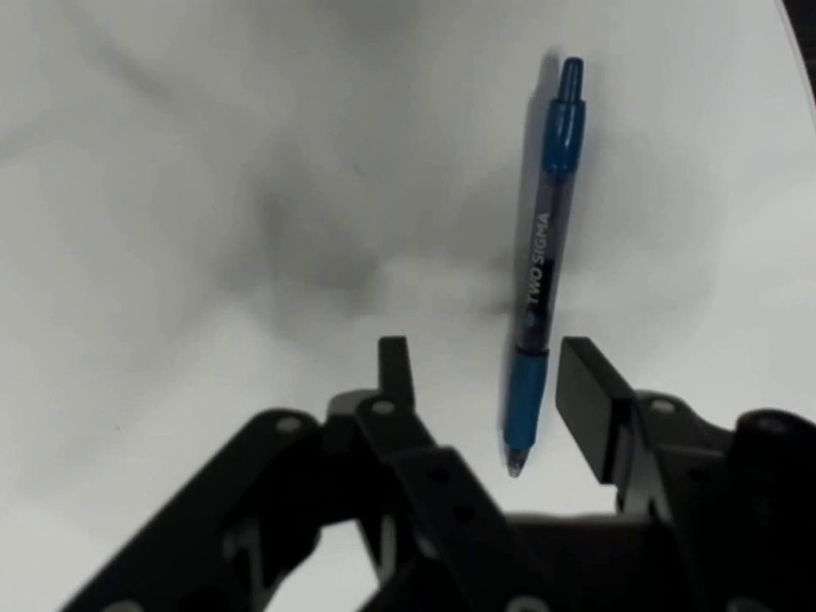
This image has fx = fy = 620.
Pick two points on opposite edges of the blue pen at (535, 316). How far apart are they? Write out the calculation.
Real size ≈ 14.3 cm
Edges: (512, 476), (574, 58)
Apparent size = sqrt((574 - 512)^2 + (476 - 58)^2) = 423 px
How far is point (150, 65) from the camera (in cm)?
17.0
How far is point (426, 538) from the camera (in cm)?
8.4
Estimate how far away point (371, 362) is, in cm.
21.2
